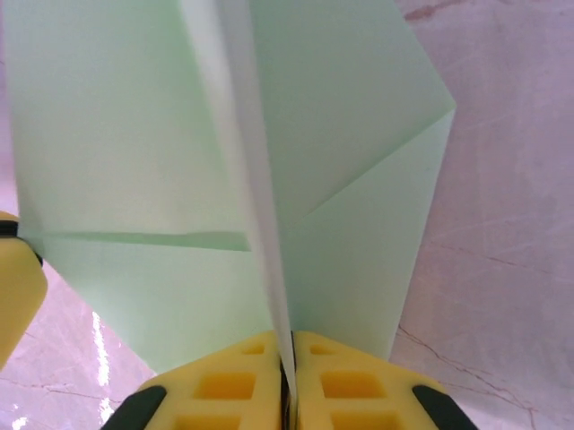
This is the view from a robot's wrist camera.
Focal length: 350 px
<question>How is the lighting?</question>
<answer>It's bright, with some glare reflecting off the surface at the lower left.</answer>
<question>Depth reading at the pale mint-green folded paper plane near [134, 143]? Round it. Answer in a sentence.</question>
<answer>The pale mint-green folded paper plane near [134, 143] sits about 0.09 metres away.</answer>
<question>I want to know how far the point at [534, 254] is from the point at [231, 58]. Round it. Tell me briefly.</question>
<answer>Roughly 0.07 metres.</answer>
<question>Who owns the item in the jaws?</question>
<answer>I can't tell who owns it from the photo.</answer>
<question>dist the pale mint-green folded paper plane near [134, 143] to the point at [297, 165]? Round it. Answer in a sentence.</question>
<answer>The distance is about 0.04 metres.</answer>
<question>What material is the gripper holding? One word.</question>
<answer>Paper</answer>
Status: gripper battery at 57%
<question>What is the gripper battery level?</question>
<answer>The gripper battery is at 57%.</answer>
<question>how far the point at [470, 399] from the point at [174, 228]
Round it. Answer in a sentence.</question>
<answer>They're about 0.09 metres apart.</answer>
